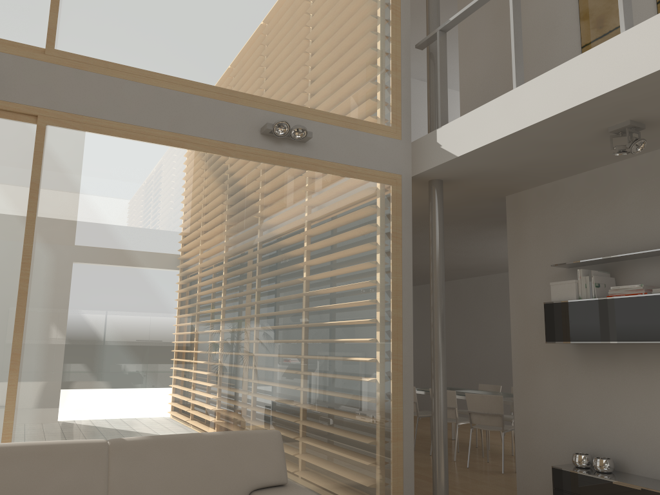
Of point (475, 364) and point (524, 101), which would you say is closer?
point (524, 101)

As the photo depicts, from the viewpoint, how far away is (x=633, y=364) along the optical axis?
403 centimetres

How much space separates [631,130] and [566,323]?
145cm

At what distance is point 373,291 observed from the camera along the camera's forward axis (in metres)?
4.42

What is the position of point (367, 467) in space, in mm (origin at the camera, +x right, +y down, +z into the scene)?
(270, 1604, 4167)

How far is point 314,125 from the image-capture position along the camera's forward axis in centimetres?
438

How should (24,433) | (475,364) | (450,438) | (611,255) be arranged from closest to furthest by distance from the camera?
1. (24,433)
2. (611,255)
3. (450,438)
4. (475,364)

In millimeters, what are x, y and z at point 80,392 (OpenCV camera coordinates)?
(-1469, 855, 3363)

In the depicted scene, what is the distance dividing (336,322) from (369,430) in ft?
2.72

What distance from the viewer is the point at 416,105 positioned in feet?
28.7

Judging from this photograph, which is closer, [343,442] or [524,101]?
[524,101]

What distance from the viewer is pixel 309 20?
451 cm

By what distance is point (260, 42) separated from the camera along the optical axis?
427cm

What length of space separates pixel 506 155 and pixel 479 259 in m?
4.94

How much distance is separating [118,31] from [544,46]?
3.55 metres

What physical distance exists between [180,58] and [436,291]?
2620 mm

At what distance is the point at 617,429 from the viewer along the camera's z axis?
4.09 meters

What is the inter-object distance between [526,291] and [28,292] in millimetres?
3834

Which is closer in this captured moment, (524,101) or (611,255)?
(524,101)

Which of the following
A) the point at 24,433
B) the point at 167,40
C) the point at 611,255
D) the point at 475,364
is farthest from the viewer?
the point at 475,364

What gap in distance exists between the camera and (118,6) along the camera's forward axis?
3.81 m

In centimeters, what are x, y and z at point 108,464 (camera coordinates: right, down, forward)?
(-101, 99, 261)

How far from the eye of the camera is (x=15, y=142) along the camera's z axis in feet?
11.2
